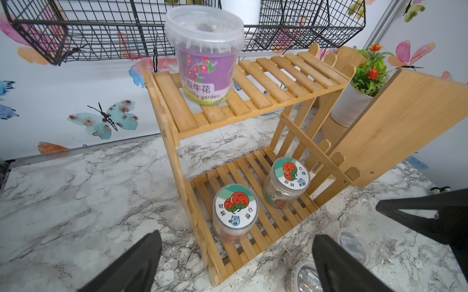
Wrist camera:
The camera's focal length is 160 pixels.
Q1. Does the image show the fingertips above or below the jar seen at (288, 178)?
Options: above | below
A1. below

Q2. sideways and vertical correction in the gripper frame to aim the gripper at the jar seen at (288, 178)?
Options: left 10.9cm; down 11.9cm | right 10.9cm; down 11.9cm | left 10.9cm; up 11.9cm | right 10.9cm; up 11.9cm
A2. right 10.9cm; down 11.9cm

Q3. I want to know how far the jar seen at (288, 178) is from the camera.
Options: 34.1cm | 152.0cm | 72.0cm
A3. 34.1cm

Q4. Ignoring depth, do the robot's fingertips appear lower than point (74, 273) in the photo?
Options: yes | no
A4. no

